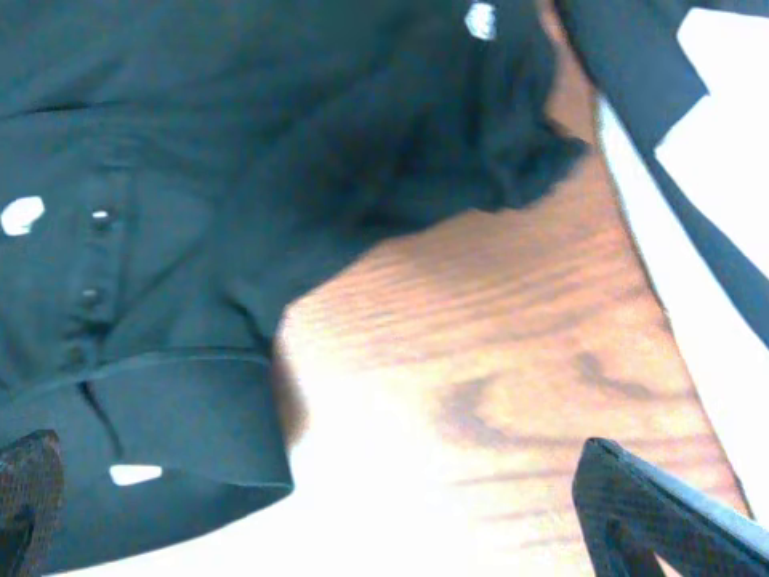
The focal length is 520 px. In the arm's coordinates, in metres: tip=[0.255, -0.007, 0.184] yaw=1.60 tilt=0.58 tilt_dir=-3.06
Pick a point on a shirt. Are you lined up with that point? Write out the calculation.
Shirt: at (130, 191)
Going straight down, the gripper lands at: (332, 402)
Error right in the picture ~ -0.119 m
Error up in the picture ~ 0.121 m
Picture right, in the arm's axes = (cos(yaw), sin(yaw)) = (cos(1.60), sin(1.60)) = (-0.029, 1.000)
Picture up, in the arm's axes = (-sin(yaw), cos(yaw)) = (-1.000, -0.029)
Move = error right * picture right + error up * picture up = -0.119 * (-0.029, 1.000) + 0.121 * (-1.000, -0.029) = (-0.118, -0.123) m
Target = tip + move = (0.255, -0.007) + (-0.118, -0.123) = (0.137, -0.130) m
Distance to move = sqrt((-0.118)**2 + (-0.123)**2) = 0.170 m
Lined up (within 0.02 m)? 0.170 >= 0.02, so no
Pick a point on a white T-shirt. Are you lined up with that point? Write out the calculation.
White T-shirt: at (756, 241)
Going straight down, the gripper lands at: (332, 402)
Error right in the picture ~ 0.209 m
Error up in the picture ~ 0.081 m
Picture right, in the arm's axes = (cos(yaw), sin(yaw)) = (cos(1.60), sin(1.60)) = (-0.029, 1.000)
Picture up, in the arm's axes = (-sin(yaw), cos(yaw)) = (-1.000, -0.029)
Move = error right * picture right + error up * picture up = 0.209 * (-0.029, 1.000) + 0.081 * (-1.000, -0.029) = (-0.087, 0.207) m
Target = tip + move = (0.255, -0.007) + (-0.087, 0.207) = (0.168, 0.200) m
Distance to move = sqrt((-0.087)**2 + 0.207**2) = 0.225 m
Lined up (within 0.02 m)? 0.225 >= 0.02, so no
